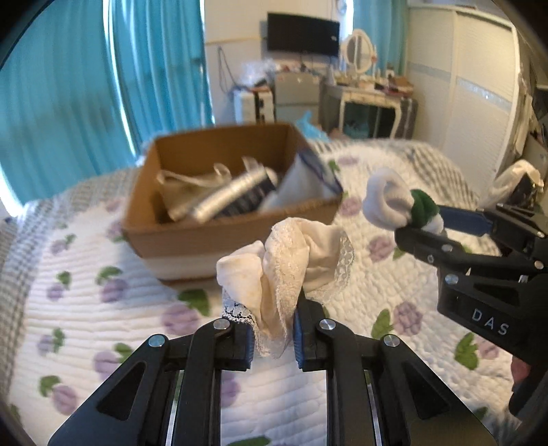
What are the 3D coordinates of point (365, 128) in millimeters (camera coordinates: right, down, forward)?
(961, -1046, 1834)

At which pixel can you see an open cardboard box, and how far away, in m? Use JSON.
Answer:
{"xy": [219, 237], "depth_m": 0.184}

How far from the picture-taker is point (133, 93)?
1376 mm

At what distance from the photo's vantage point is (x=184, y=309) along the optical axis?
8.76 inches

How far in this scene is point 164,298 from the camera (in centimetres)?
22.9

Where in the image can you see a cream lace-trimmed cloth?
(287, 261)

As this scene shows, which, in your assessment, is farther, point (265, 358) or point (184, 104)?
point (184, 104)

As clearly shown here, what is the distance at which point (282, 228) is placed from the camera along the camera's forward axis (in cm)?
10.4

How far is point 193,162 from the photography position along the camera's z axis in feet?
1.018

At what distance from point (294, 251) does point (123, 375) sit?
9.0 centimetres

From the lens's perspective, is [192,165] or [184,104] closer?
[192,165]

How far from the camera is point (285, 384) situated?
0.166m

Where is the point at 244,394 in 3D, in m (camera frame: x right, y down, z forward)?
(-0.026, 0.156, 0.157)

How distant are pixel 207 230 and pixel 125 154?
6.881 ft

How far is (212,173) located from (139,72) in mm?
2027

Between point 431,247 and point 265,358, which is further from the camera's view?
point 265,358

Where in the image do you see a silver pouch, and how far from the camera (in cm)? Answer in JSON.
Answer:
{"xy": [236, 192], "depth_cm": 22.9}

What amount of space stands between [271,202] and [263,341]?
164mm

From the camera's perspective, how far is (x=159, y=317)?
21.2cm

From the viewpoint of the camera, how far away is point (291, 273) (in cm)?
9.4
